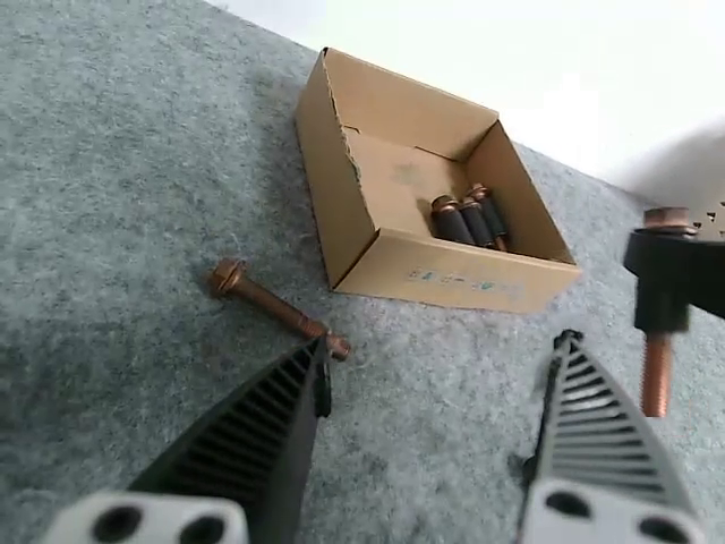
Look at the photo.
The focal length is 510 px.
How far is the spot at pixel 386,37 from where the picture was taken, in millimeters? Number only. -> 422
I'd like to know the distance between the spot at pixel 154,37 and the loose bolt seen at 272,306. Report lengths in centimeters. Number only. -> 20.8
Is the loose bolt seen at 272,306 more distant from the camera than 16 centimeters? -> Yes.
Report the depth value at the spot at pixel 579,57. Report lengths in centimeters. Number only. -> 45.2
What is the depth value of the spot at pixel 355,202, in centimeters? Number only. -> 25.5
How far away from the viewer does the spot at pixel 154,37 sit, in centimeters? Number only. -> 32.6
